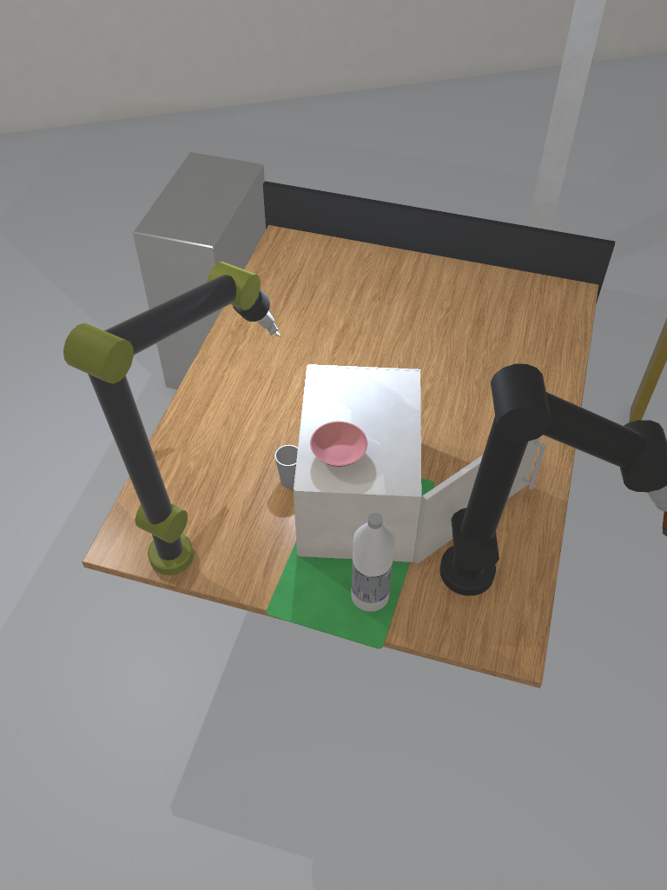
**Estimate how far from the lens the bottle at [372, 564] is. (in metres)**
Around 1.81 meters

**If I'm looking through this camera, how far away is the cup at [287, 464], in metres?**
Around 2.20 meters

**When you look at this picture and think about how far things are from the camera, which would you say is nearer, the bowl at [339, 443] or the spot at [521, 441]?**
The spot at [521, 441]

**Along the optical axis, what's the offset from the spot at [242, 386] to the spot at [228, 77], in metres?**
Around 2.06 meters

